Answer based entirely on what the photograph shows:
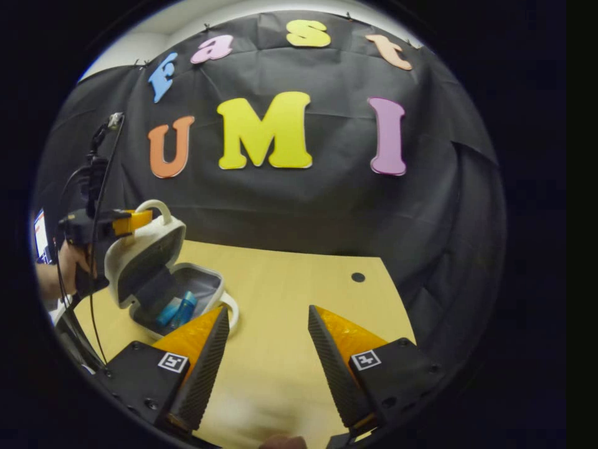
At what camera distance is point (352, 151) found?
0.691m

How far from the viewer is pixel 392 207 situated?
2.499 feet

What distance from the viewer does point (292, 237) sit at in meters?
0.845

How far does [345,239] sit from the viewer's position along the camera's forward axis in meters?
0.828

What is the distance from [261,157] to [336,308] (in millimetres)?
642

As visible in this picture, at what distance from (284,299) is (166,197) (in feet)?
2.481

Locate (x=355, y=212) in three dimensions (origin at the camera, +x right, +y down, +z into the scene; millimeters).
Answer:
(221, -54, 783)

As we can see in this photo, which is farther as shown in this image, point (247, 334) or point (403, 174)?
point (403, 174)

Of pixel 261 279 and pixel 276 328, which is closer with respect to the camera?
pixel 276 328

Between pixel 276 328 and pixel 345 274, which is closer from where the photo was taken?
pixel 276 328

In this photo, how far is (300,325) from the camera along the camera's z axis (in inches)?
18.90

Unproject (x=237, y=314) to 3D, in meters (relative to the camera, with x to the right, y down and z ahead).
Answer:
(-0.157, 0.271, 0.481)

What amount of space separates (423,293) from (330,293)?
2.205ft

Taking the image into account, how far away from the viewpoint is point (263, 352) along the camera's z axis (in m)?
0.386

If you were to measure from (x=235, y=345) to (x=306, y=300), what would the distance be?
260mm

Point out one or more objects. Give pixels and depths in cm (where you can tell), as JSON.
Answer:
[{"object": "wooden table", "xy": [292, 300], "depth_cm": 58.1}, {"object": "suitcase", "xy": [162, 275]}]

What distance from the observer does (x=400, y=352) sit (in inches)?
2.85

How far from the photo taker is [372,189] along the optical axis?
2.436 feet
